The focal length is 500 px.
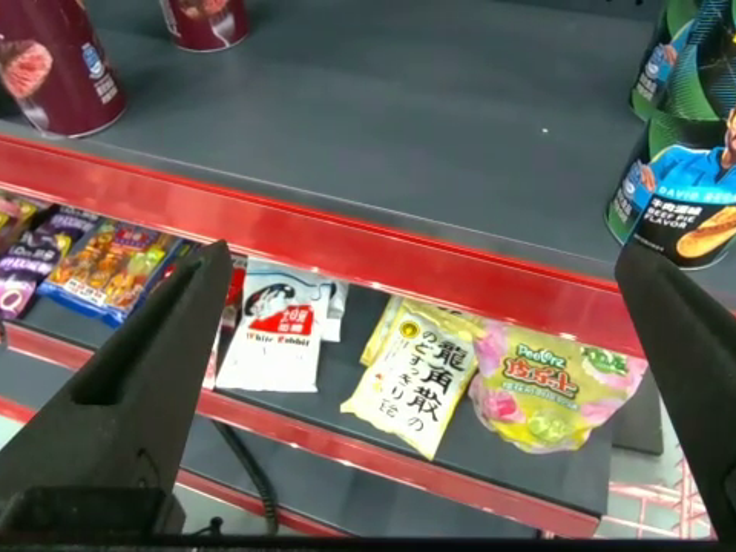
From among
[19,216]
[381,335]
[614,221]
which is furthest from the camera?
[19,216]

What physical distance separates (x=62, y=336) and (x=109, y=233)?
17.3 centimetres

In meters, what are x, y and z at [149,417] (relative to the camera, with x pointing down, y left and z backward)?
(0.023, 0.036, -0.084)

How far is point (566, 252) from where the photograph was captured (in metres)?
0.264

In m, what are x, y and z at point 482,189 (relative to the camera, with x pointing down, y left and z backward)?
(-0.052, -0.068, -0.298)

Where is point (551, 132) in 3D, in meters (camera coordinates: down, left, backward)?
(-0.096, -0.122, -0.333)

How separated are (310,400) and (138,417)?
60.4 cm

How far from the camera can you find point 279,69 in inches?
15.48

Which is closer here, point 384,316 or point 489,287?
point 489,287

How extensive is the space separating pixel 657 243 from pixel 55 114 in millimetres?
367

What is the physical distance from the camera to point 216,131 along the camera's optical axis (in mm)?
344

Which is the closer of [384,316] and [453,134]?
[453,134]

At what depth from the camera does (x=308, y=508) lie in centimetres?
96.7

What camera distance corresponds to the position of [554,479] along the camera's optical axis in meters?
0.596

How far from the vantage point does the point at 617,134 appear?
32.9 cm

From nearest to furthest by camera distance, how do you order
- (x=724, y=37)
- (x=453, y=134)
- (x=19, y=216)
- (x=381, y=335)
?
(x=724, y=37), (x=453, y=134), (x=381, y=335), (x=19, y=216)

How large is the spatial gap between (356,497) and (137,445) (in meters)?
0.973

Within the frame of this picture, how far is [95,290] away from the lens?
0.753 metres

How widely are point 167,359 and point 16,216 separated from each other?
3.109 feet

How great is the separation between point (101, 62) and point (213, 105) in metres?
0.072

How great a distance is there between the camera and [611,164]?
0.309 meters

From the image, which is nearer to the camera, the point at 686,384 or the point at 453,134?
the point at 686,384

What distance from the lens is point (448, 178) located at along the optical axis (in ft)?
1.002
